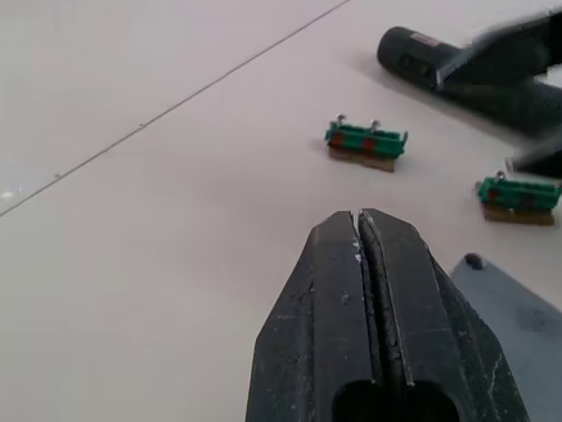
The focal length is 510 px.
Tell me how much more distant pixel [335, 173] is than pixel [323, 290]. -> 23.5 cm more distance.
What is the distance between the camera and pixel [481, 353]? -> That's 6.3 cm.
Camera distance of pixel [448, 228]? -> 28.4 cm or so.
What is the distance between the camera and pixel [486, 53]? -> Estimated at 20.4 cm.
